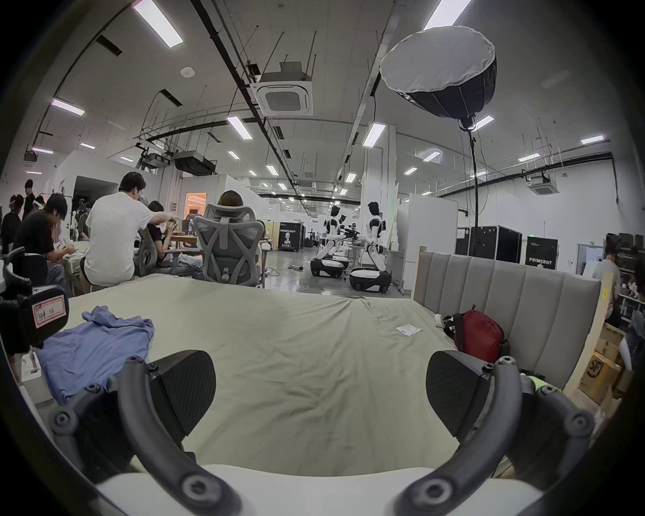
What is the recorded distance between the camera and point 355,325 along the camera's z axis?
794 millimetres

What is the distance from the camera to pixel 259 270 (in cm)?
152.3

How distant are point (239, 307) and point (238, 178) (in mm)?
7926

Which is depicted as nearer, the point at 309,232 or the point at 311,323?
the point at 311,323

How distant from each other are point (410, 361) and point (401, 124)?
22.656 ft

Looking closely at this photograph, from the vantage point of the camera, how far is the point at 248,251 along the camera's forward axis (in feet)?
4.402

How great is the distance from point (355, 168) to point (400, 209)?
414.4 centimetres

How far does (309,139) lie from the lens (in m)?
6.401

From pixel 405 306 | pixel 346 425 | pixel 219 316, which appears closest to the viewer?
pixel 346 425

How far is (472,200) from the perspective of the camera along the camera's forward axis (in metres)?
5.845

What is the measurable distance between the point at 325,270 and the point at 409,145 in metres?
5.769

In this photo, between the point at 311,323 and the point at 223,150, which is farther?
the point at 223,150

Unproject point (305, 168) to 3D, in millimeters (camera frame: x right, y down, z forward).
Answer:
(-734, -3970, 7850)

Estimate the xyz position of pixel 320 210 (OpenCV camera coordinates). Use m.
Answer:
(-0.089, -1.956, 7.723)

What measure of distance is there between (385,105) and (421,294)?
5.662 m

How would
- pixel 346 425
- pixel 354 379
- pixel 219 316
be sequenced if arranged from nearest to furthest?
pixel 346 425 → pixel 354 379 → pixel 219 316

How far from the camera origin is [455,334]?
0.597 m

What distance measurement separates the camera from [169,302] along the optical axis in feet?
2.400

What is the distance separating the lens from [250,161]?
705.5 centimetres

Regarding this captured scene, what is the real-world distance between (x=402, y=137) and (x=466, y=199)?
3491 mm

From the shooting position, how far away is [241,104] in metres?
3.652

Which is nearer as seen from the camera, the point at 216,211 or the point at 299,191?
the point at 216,211

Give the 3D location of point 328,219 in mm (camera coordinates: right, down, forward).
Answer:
(119, -826, 4056)
